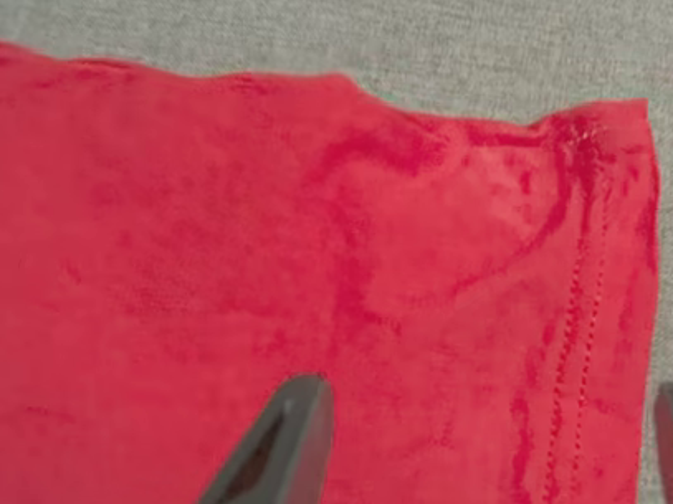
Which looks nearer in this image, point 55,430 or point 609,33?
point 55,430

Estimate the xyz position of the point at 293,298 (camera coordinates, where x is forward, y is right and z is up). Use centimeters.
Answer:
(17.3, -0.9, -1.0)

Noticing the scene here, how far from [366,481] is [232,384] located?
34 millimetres

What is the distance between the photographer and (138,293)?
7.02 inches

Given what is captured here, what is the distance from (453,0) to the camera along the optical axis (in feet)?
0.699

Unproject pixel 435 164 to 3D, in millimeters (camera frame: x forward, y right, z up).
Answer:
(184, 22, 20)

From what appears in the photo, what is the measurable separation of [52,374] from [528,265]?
10.1cm

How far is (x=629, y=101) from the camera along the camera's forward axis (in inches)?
6.97

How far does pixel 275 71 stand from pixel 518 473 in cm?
11.3

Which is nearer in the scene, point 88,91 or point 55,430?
point 55,430

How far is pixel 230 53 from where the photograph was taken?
8.25 inches

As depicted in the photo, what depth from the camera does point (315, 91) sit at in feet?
0.608

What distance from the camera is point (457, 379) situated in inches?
6.34

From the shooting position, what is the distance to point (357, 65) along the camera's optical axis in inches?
8.06

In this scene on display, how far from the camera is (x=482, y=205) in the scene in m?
0.177

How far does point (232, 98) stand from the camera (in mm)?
188

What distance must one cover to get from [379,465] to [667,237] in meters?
0.083

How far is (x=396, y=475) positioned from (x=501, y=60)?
0.107 metres

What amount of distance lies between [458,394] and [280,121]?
0.071 m

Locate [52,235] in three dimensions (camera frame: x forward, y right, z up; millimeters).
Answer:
(187, -61, 3)
